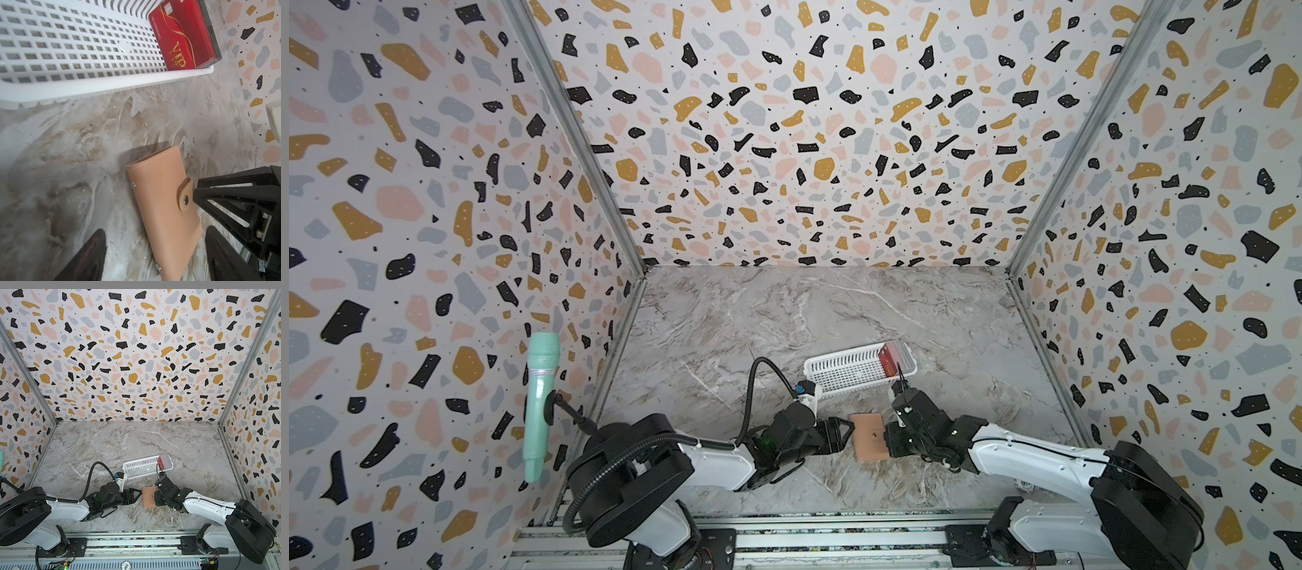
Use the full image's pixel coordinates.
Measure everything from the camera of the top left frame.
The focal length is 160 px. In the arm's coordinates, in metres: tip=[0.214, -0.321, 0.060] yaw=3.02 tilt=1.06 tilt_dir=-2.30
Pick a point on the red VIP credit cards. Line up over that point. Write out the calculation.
Red VIP credit cards: at (184, 36)
Going straight down, the gripper lands at: (115, 228)
Error right in the image: about 0.051 m
Error up in the image: about 0.200 m
Image right, in the arm's axes = (cos(yaw), sin(yaw)) = (cos(3.02), sin(3.02)) = (-0.993, 0.121)
Image up, in the arm's axes = (-sin(yaw), cos(yaw)) = (-0.121, -0.993)
Move = error right * image right + error up * image up = 0.051 * (-0.993, 0.121) + 0.200 * (-0.121, -0.993) = (-0.075, -0.192) m
New position = tip + move = (0.214, -0.321) + (-0.075, -0.192) = (0.139, -0.513) m
Distance to move = sqrt((-0.075)^2 + (-0.192)^2) = 0.206 m
Lined up before moving (within 0.02 m)? 0.206 >= 0.02, so no
